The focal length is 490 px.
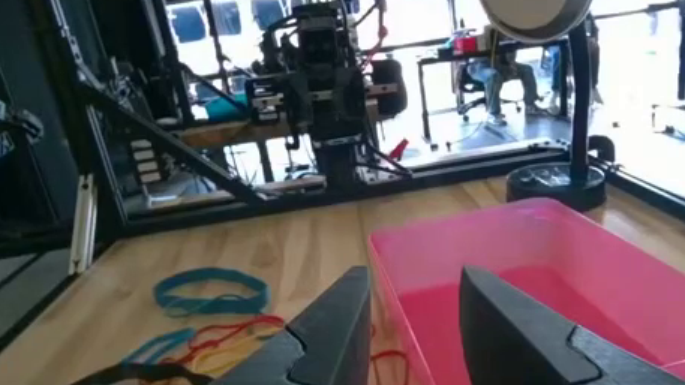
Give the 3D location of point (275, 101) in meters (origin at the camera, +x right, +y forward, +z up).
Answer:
(-0.077, 0.581, 0.106)

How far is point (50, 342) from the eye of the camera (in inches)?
19.59

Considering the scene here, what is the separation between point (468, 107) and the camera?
3.86 meters

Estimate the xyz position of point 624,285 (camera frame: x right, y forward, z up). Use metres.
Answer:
(0.223, 0.367, -0.073)

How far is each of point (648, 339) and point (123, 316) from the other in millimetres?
490

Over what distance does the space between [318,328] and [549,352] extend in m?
0.03

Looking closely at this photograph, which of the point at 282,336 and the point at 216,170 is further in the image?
the point at 216,170

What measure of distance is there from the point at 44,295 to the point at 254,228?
0.27m

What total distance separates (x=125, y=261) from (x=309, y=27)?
1.302ft

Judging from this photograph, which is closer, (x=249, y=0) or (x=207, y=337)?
(x=207, y=337)

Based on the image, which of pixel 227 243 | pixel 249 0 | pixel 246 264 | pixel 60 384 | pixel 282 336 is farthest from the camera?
pixel 249 0

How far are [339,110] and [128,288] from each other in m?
0.33

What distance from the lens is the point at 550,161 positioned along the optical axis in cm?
74.2

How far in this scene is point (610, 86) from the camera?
3.76 metres

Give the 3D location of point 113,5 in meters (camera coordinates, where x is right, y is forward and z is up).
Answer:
(-1.514, 3.382, 1.242)

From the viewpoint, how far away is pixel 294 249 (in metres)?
0.62

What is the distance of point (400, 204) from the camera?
0.72m

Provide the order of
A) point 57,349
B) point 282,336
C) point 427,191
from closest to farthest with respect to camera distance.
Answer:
point 282,336, point 57,349, point 427,191

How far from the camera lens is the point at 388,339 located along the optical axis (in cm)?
40.4

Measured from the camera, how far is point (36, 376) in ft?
1.45

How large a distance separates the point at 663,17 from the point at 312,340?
14.469ft

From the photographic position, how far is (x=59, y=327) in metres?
0.53

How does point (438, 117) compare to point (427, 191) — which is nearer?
point (427, 191)
